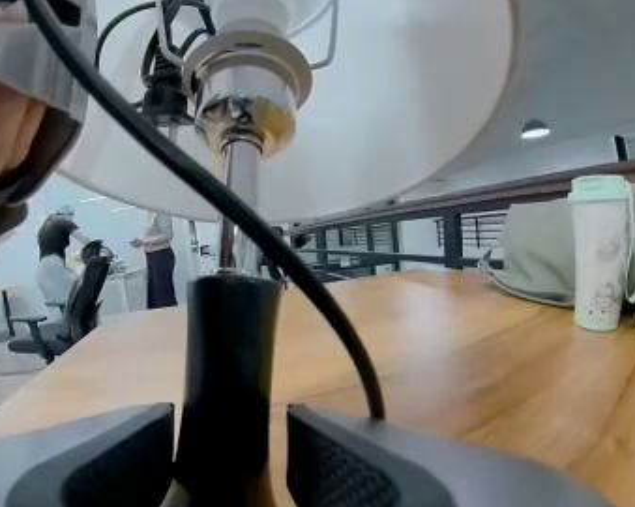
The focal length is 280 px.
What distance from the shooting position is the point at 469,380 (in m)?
0.262

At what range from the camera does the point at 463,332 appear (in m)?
0.384

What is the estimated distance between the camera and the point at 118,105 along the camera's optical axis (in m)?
0.064

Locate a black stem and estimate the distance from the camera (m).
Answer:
[223,405], 0.086 m

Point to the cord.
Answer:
(188, 161)

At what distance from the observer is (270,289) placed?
0.323ft

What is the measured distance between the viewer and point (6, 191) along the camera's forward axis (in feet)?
0.192

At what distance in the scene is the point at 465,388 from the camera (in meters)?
0.250

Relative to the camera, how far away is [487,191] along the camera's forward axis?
81.2 cm

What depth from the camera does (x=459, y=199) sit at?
0.909 metres

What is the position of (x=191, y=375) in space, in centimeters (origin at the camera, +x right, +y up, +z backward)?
(-4.1, -4.3, -8.6)

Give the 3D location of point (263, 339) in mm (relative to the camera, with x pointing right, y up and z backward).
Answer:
(-18, -30, -95)
